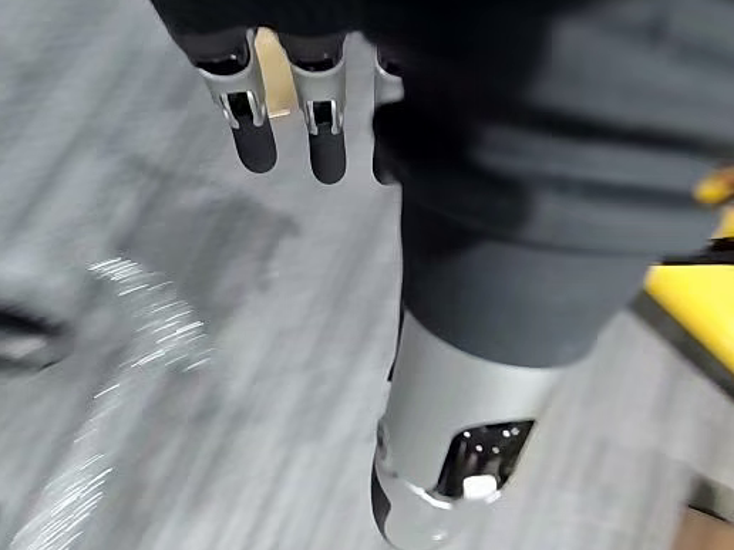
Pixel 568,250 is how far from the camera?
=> ~6.9 cm
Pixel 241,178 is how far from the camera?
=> ~69.4 cm
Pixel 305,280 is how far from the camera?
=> ~67.9 cm
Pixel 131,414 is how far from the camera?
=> ~60.8 cm
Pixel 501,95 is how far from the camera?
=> ~6.2 cm
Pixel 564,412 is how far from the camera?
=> ~88.5 cm
